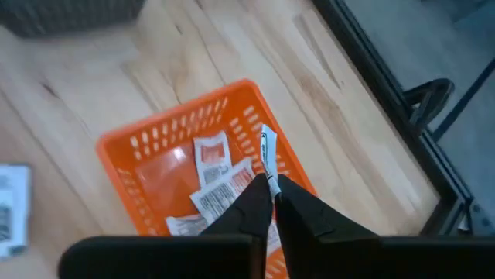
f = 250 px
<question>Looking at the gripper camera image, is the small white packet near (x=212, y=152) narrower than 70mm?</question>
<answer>Yes.</answer>
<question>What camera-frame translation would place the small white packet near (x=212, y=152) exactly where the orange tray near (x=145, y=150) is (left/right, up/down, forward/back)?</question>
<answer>Left 41mm, up 3mm, back 38mm.</answer>
